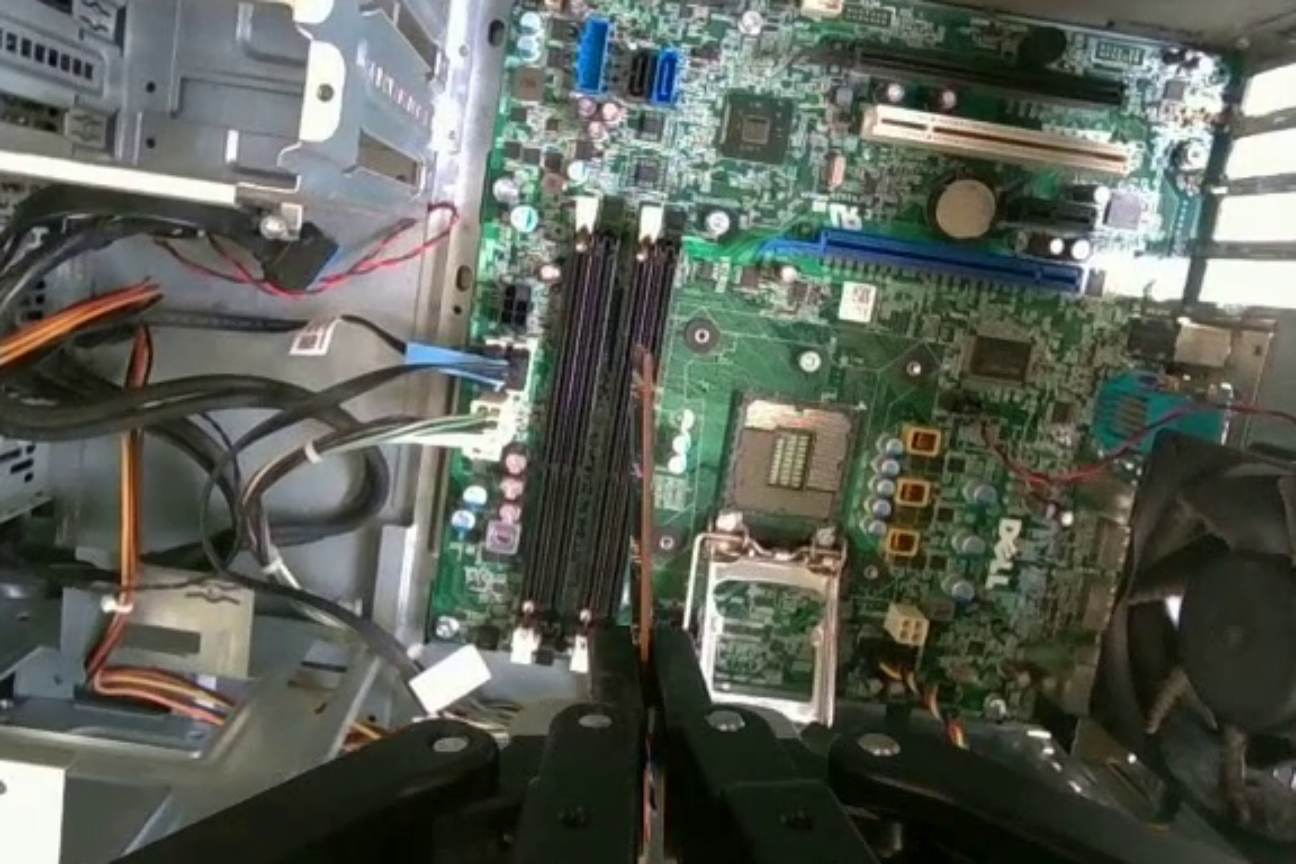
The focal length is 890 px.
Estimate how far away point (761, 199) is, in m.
0.30
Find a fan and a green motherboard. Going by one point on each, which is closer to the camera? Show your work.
Fan: pixel (1198, 655), depth ≈ 23.6 cm
Green motherboard: pixel (887, 226), depth ≈ 30.3 cm
Compare the depths: 23.6 < 30.3
Answer: fan
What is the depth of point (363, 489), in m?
0.32
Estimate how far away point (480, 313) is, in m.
0.31
